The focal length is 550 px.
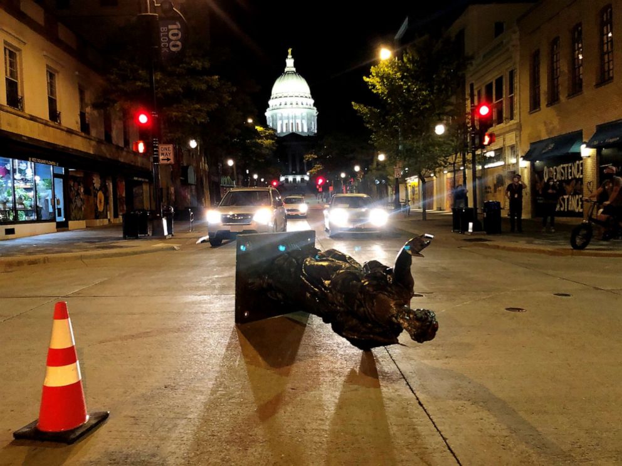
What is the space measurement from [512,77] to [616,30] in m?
9.67

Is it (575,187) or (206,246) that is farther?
(575,187)

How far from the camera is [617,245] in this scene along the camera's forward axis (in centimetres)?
1359

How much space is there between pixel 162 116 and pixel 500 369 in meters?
25.2

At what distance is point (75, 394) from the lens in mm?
3615

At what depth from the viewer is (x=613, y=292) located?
834cm

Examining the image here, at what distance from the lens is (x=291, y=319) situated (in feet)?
22.9

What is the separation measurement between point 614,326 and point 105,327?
19.8 feet

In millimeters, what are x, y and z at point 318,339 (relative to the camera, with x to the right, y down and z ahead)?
(87, 1184, 6062)

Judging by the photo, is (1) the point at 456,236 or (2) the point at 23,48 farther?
(2) the point at 23,48

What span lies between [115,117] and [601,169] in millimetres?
25015

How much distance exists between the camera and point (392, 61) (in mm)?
28641

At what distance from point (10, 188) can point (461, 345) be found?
65.0 ft

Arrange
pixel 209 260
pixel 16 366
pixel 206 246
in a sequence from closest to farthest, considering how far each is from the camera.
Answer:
1. pixel 16 366
2. pixel 209 260
3. pixel 206 246

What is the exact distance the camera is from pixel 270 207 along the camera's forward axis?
17.6 meters

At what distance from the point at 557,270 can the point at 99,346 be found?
28.1 ft

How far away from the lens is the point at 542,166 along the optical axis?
24859 millimetres

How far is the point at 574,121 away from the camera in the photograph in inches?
851

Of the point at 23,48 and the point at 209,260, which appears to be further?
the point at 23,48

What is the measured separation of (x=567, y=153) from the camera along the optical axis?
838 inches

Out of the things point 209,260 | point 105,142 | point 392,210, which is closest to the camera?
point 209,260

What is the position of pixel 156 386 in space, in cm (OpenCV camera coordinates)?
(-129, 129, 459)

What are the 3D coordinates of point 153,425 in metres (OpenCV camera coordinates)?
(-1.09, 1.34, 3.80)
